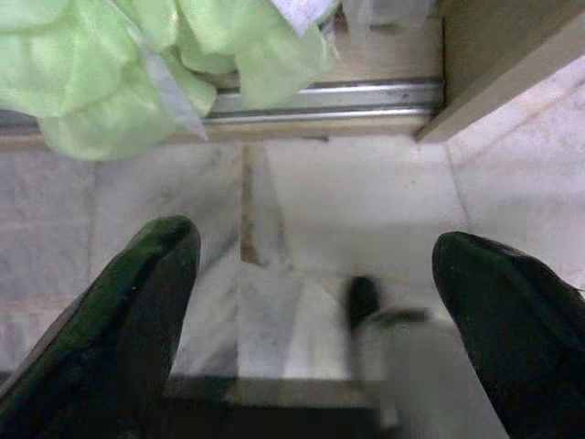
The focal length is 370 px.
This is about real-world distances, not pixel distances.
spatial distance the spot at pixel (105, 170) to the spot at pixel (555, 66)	65.4 centimetres
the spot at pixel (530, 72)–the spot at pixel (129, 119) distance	40.3 centimetres
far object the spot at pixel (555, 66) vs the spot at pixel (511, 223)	the spot at pixel (511, 223)
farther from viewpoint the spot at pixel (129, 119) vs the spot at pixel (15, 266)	the spot at pixel (15, 266)
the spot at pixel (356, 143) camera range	62.4 centimetres
